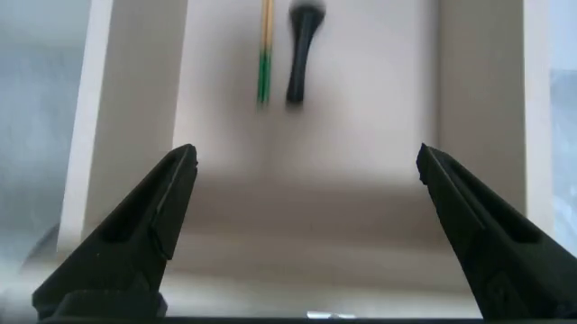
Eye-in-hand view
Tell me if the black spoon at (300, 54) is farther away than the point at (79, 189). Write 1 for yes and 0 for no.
1
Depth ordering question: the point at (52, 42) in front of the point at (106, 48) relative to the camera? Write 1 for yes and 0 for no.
0
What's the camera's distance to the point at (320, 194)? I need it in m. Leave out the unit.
0.371
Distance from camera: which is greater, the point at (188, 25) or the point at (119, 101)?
point at (188, 25)
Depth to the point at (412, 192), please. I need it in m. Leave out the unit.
0.368
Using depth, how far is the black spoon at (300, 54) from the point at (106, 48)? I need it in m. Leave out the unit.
0.218
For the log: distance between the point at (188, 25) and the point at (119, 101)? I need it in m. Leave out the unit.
0.182
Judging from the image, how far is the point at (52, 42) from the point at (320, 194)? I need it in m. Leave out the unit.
0.365
